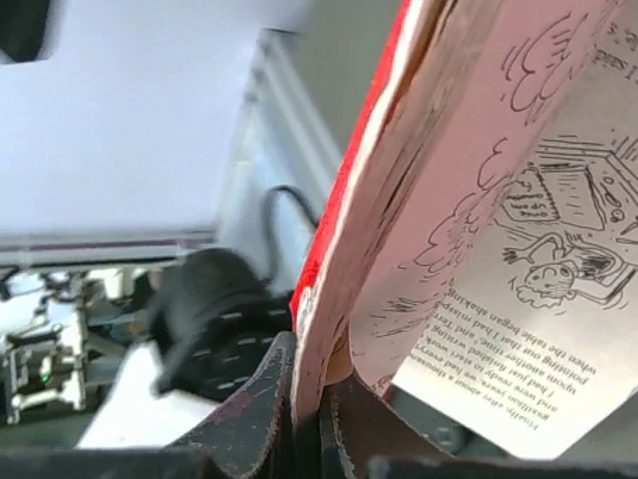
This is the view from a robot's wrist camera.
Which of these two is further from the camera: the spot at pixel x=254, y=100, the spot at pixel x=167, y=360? the spot at pixel x=254, y=100
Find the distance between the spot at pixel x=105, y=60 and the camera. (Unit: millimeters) about 501 millimetres
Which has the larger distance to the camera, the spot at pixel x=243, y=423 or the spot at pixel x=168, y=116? the spot at pixel x=168, y=116
